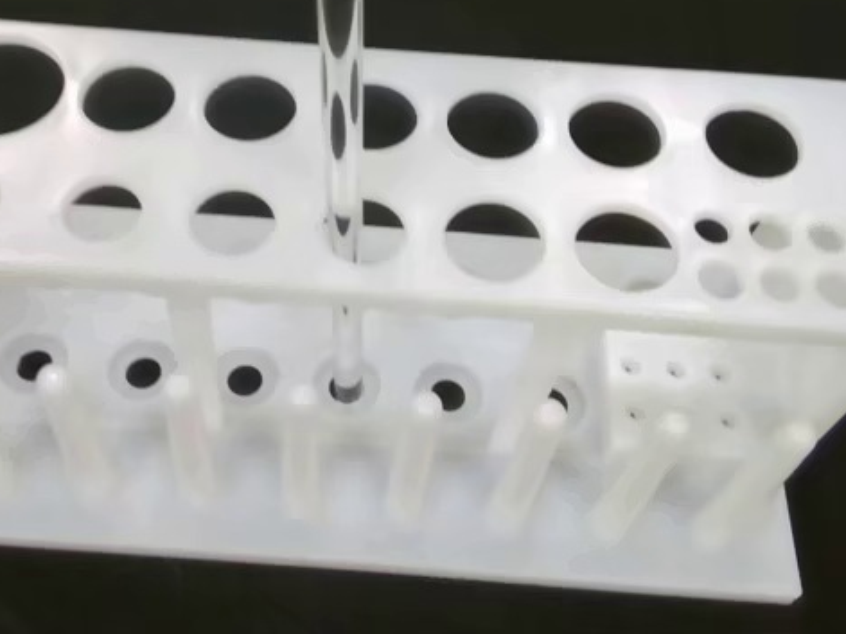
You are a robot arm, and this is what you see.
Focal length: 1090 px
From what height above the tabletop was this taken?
286 mm

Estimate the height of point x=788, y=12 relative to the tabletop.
0 mm

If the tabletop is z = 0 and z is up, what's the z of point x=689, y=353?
16 mm

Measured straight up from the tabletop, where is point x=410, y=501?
16 mm

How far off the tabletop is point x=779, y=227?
84 mm

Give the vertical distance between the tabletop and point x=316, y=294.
86 mm

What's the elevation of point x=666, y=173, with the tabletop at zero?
87 mm

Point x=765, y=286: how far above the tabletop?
86 mm

